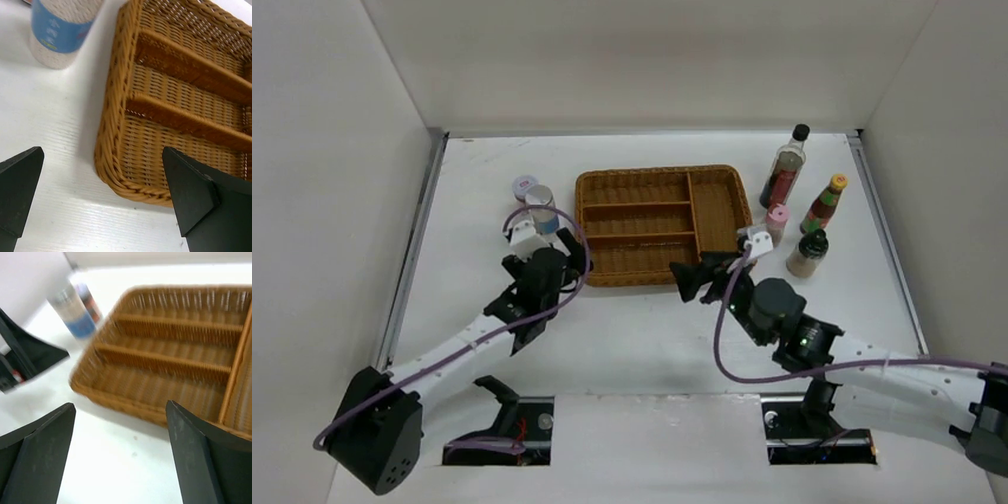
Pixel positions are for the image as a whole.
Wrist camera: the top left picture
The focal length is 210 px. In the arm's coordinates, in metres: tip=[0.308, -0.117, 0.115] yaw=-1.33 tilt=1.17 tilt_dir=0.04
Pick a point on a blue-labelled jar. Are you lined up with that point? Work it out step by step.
Blue-labelled jar: at (62, 31)
Going straight down, the gripper lands at: (69, 162)
Error right in the picture ≈ -0.029 m
Error up in the picture ≈ 0.112 m
Picture right, in the arm's axes = (cos(yaw), sin(yaw)) = (cos(-1.33), sin(-1.33)) = (0.238, -0.971)
Picture up, in the arm's axes = (-sin(yaw), cos(yaw)) = (0.971, 0.238)
Move = error right × picture right + error up × picture up = -0.029 × (0.238, -0.971) + 0.112 × (0.971, 0.238) = (0.102, 0.055) m
Target = tip + move = (0.308, -0.117) + (0.102, 0.055) = (0.410, -0.062) m
Distance to move = √(0.102² + 0.055²) = 0.116 m
Lined up (within 0.02 m)? 0.116 ≥ 0.02, so no
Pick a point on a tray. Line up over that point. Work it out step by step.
Tray: at (191, 105)
Going straight down, the gripper lands at: (69, 162)
Error right in the picture ≈ 0.187 m
Error up in the picture ≈ 0.093 m
Picture right, in the arm's axes = (cos(yaw), sin(yaw)) = (cos(-1.33), sin(-1.33)) = (0.238, -0.971)
Picture up, in the arm's axes = (-sin(yaw), cos(yaw)) = (0.971, 0.238)
Move = error right × picture right + error up × picture up = 0.187 × (0.238, -0.971) + 0.093 × (0.971, 0.238) = (0.135, -0.159) m
Target = tip + move = (0.308, -0.117) + (0.135, -0.159) = (0.443, -0.276) m
Distance to move = √(0.135² + (-0.159)²) = 0.209 m
Lined up before the move (within 0.02 m)? 0.209 ≥ 0.02, so no
